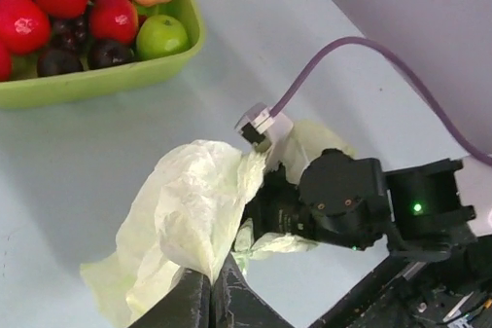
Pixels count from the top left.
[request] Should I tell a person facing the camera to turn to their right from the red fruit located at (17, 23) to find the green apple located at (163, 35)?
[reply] no
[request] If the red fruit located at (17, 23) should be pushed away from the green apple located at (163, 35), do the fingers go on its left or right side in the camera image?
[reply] right
